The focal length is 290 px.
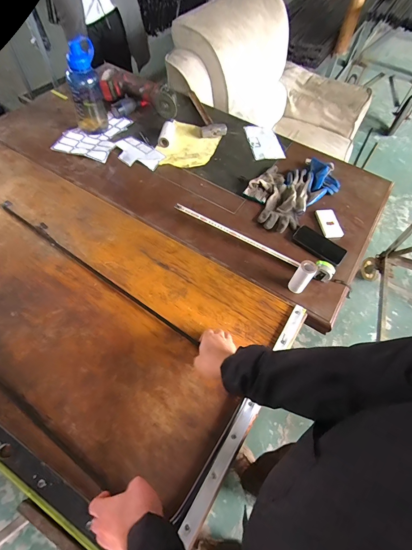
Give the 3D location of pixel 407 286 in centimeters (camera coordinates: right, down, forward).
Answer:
(111.0, 6.6, 158.5)

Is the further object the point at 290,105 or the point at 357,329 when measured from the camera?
the point at 290,105

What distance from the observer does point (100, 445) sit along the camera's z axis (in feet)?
1.92

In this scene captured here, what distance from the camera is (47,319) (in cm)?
71.9

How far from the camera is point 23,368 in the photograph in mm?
655

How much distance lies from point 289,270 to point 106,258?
0.52 metres

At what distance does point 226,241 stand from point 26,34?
220.1cm

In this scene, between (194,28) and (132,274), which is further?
(194,28)

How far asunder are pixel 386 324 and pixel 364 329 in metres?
0.13

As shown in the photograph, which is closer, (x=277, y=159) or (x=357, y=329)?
(x=277, y=159)

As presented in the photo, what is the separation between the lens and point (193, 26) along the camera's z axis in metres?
1.26

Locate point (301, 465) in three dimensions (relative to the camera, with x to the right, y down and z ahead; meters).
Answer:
(0.121, 0.242, 0.357)

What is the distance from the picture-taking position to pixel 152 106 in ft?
3.79

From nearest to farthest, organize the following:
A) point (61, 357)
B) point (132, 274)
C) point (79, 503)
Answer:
point (79, 503) < point (61, 357) < point (132, 274)

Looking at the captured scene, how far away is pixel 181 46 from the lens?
1336 millimetres

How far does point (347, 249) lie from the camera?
34.14 inches

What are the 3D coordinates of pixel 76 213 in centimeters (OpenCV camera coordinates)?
(-39.6, -18.7, 89.9)

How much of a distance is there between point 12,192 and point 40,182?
87 millimetres

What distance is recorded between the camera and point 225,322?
0.73 meters

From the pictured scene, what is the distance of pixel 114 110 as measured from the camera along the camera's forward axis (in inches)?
45.63

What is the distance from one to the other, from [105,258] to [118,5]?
1.55 metres

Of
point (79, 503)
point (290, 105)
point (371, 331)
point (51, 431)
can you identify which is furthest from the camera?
point (290, 105)

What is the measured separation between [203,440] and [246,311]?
0.32m
